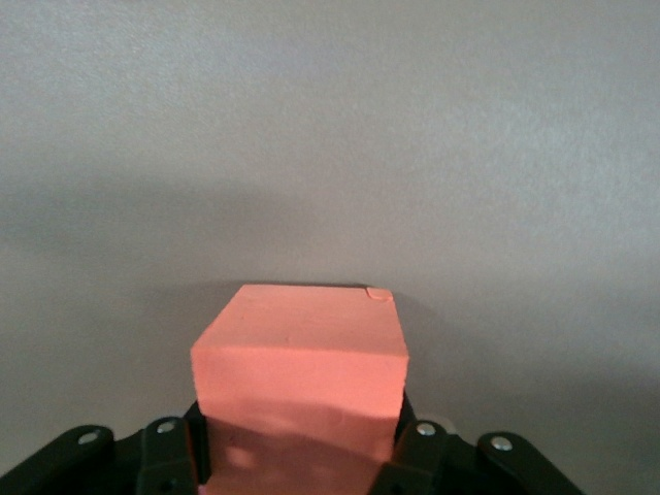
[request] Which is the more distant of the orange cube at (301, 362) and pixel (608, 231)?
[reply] pixel (608, 231)
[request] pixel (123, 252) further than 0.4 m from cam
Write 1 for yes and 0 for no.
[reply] 0
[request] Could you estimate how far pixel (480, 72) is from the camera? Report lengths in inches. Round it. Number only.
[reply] 6
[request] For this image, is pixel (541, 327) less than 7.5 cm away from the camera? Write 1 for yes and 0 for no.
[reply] 0
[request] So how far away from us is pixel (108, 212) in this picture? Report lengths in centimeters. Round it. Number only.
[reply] 17
